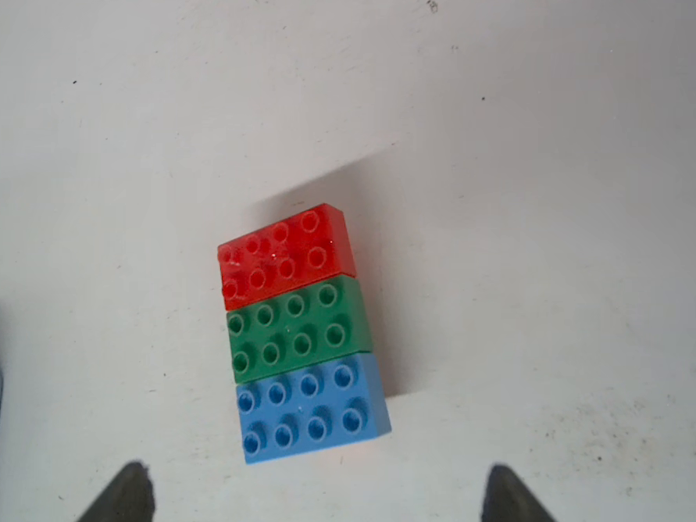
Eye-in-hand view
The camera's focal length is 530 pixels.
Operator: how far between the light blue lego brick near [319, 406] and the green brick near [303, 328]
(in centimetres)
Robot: 3.1 cm
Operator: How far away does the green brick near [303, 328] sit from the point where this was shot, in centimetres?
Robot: 23.3 cm
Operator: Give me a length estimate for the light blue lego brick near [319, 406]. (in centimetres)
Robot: 6.5 cm
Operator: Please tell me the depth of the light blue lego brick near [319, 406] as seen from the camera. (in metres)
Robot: 0.222 m
